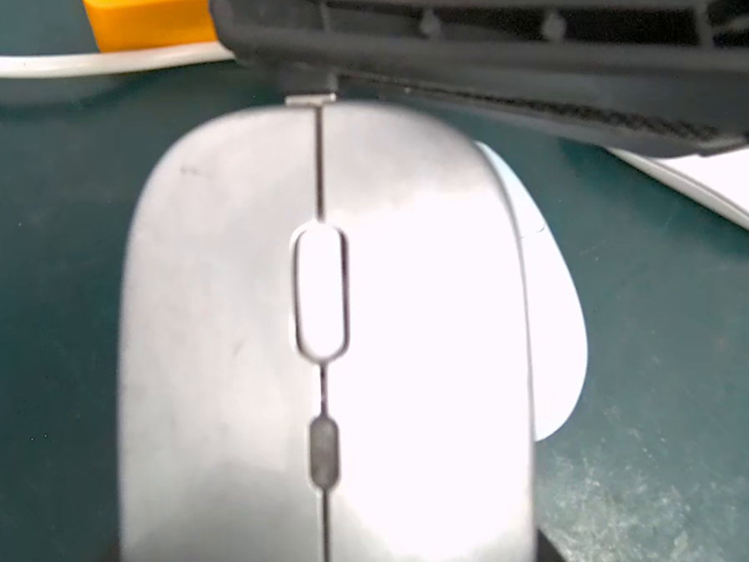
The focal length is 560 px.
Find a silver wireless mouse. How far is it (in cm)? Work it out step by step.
Pixel: (331, 512)
Endpoints: (120, 433), (531, 427)
Apparent size = √((531 − 120)² + (433 − 427)²) = 411 px
Physical size ≈ 5.6 cm
Distance = focal length × physical size / apparent size = 560 × 5.6 / 411 = 7.6 cm
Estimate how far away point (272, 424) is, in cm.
7.5
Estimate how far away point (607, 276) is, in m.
0.23
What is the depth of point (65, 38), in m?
0.23
